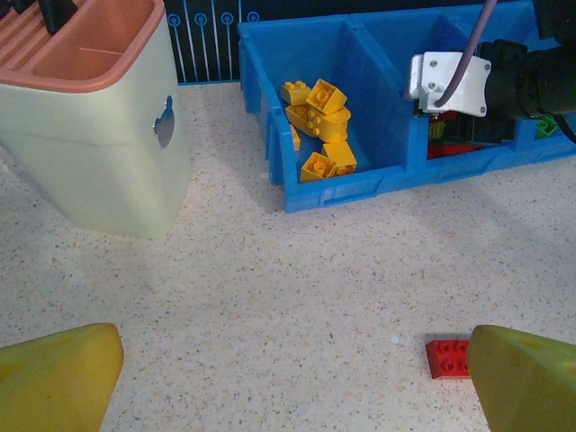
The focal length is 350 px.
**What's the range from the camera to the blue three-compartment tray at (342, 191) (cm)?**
Looking through the camera, the blue three-compartment tray at (342, 191) is about 38.9cm away.

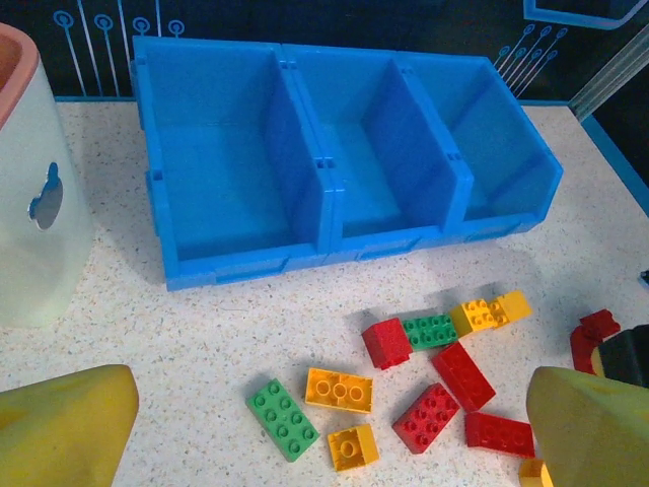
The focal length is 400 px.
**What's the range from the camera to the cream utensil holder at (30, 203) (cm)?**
Looking through the camera, the cream utensil holder at (30, 203) is about 25.1cm away.

